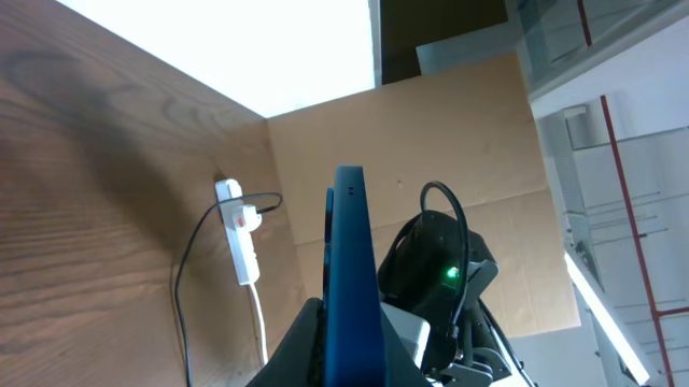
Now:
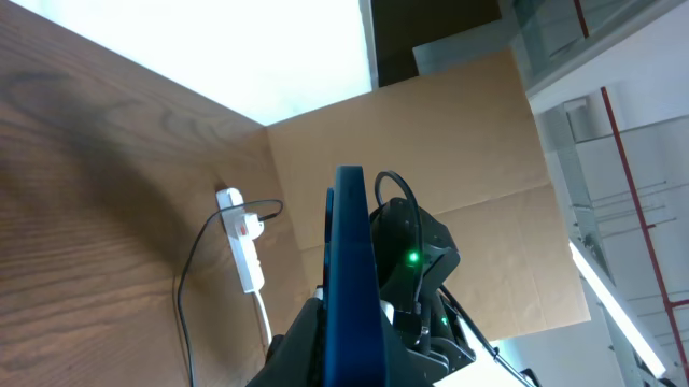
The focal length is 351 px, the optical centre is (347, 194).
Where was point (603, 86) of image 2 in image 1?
[603, 95]
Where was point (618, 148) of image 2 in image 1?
[614, 157]
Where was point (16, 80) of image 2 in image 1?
[19, 58]
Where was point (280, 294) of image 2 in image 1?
[275, 287]
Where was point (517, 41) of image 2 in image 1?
[521, 45]
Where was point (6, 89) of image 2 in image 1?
[9, 67]
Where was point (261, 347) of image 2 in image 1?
[253, 340]
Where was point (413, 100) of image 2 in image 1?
[416, 99]
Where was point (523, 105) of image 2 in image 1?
[525, 109]
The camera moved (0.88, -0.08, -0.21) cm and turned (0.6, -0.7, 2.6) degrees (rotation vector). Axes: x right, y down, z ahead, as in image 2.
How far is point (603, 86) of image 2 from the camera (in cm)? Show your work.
In image 1: (603, 95)
Lens distortion: small
Corrected for the turn = (603, 95) rotated by (-0.6, 0.7, -2.6) degrees = (604, 86)
Disparity in x = 604 - 603 = 1 px, too small to triangulate
Depth ~ 259.3 cm
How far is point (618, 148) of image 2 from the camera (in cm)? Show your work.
In image 1: (614, 157)
Lens distortion: small
Corrected for the turn = (614, 157) rotated by (-0.6, 0.7, -2.6) degrees = (619, 148)
Disparity in x = 619 - 618 = 1 px, too small to triangulate
Depth ~ 270.2 cm
